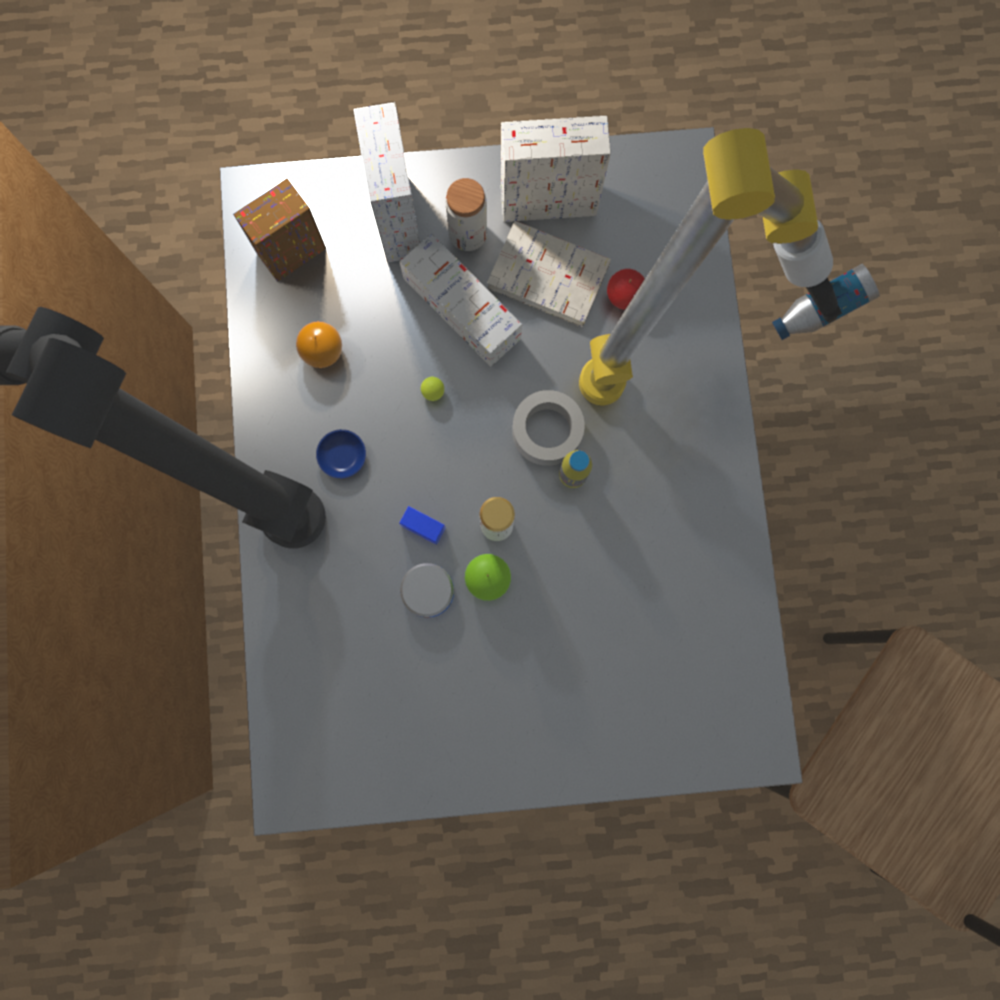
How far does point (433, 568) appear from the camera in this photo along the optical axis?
154.1cm

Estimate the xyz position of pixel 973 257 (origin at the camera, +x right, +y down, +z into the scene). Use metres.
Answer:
(1.224, -0.627, 2.506)

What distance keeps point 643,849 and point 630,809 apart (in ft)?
0.31

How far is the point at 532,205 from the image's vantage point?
5.298ft

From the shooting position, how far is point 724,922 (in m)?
2.25

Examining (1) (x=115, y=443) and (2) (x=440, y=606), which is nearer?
(1) (x=115, y=443)

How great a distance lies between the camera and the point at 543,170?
4.918ft

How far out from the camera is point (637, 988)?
87.69 inches

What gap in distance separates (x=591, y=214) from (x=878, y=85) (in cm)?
139.0

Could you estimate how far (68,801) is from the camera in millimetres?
1529

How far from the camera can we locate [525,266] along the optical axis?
1630mm

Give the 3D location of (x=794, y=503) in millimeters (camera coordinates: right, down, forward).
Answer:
(730, 9, 2404)

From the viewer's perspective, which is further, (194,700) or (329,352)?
(194,700)

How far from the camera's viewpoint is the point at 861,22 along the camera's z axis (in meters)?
2.61

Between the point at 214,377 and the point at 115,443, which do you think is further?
the point at 214,377

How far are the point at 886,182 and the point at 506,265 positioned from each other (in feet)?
4.66

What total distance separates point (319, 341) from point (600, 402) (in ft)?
1.53
